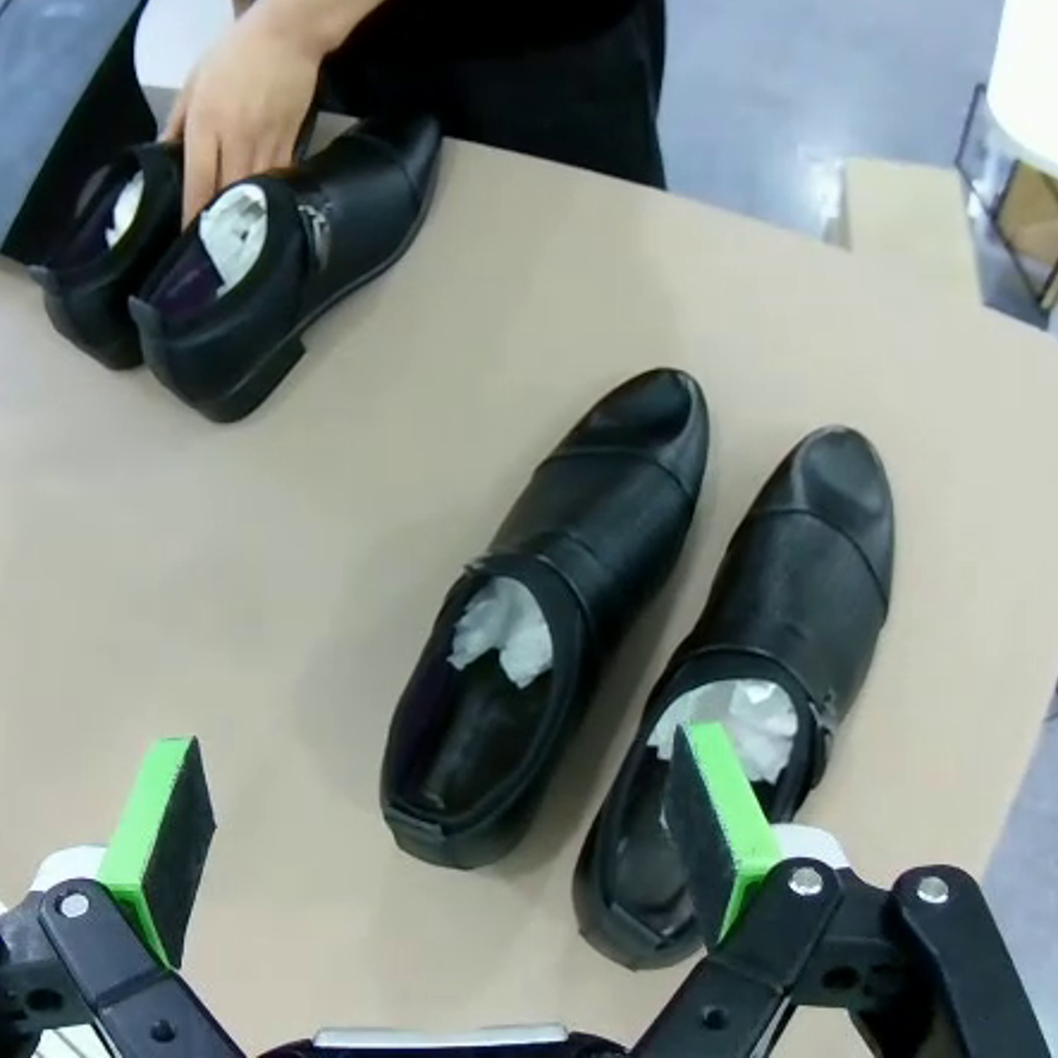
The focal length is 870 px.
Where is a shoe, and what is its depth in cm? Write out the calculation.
Position in the image: (443, 794)
Edge pixels: (466, 569), (612, 650)
Apparent span = √((612 - 466)² + (650 - 569)²) = 167 px
Physical span ≈ 7.1 cm
Depth = focal length · physical span / apparent span = 870 · 7.1 / 167 = 37.0 cm
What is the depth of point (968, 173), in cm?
134.8
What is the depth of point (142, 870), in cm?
10.9
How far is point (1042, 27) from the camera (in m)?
0.51
